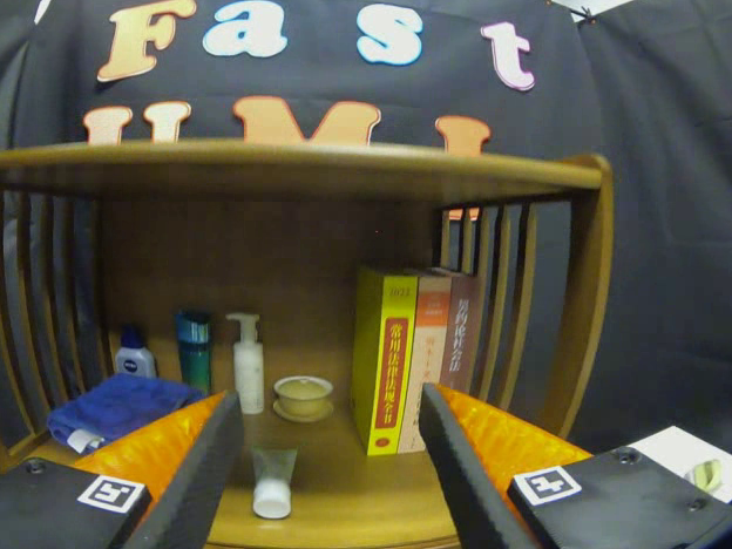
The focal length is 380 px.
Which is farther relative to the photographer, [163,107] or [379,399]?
[163,107]

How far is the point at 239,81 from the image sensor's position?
974mm

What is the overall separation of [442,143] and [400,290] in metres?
0.943

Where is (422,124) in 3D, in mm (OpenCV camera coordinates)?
(192, -545, 1141)

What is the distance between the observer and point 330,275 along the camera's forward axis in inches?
21.57

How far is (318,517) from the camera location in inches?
12.18

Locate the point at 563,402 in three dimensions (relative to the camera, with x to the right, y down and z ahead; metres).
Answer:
(0.154, 0.116, 0.254)

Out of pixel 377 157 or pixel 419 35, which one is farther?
pixel 419 35

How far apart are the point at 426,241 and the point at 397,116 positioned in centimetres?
75.4

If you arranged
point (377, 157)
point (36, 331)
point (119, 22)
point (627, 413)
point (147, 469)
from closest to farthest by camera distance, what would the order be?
point (147, 469) < point (377, 157) < point (36, 331) < point (119, 22) < point (627, 413)

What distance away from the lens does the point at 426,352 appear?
1.353 feet

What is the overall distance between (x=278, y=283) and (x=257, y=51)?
36.98 inches

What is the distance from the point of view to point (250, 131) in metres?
1.014

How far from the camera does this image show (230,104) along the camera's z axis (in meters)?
0.980

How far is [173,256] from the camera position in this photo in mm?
509

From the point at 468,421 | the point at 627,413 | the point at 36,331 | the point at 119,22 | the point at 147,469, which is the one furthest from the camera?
the point at 627,413

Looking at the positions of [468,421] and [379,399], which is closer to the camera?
[468,421]

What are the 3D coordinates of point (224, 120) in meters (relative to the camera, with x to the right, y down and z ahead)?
(-0.408, -0.515, 0.984)

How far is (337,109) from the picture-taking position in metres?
1.067

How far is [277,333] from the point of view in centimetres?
55.0

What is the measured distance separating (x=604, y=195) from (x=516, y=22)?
5.064 feet

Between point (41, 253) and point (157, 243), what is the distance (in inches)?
7.23

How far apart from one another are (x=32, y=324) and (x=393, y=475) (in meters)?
0.469
